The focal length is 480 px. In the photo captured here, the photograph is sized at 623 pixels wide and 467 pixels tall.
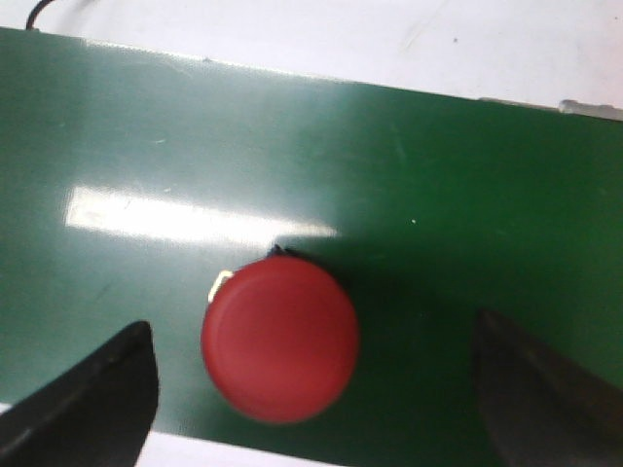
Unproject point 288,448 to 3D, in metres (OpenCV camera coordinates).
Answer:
(-0.008, 0.086, 0.184)

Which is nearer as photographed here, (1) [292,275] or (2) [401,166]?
(1) [292,275]

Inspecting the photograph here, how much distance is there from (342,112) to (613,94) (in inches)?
6.65

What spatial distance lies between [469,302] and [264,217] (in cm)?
8.7

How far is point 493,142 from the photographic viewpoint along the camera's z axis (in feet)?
0.628

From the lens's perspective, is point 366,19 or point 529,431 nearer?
point 529,431

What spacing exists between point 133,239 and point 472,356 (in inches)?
5.27

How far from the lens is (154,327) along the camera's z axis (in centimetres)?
18.7

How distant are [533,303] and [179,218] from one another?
14.2 cm

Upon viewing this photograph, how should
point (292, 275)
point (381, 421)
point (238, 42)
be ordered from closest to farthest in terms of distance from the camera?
point (292, 275), point (381, 421), point (238, 42)

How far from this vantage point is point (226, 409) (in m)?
0.185

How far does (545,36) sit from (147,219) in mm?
233

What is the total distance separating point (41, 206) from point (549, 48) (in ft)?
0.872

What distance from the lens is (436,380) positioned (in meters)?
0.184

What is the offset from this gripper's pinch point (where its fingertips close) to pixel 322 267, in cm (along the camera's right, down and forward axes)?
(0.3, -1.4, 7.2)

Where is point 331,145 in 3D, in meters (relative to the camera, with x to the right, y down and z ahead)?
(0.009, -0.031, 0.192)

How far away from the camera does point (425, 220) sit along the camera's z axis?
0.189 meters

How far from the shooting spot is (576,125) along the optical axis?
0.191 metres

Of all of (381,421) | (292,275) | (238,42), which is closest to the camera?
(292,275)

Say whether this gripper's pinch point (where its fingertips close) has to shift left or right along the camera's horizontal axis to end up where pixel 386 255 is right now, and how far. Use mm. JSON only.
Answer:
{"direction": "right", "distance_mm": 28}

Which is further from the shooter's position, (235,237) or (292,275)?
(235,237)

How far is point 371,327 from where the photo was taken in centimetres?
18.6

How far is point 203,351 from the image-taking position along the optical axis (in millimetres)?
131

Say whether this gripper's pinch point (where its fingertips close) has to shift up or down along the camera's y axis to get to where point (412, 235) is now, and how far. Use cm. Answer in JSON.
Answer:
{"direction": "up", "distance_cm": 2.7}

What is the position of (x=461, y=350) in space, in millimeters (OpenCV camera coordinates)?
(59, 49, 185)

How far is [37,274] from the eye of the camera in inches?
7.47

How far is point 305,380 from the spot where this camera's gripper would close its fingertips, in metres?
0.014
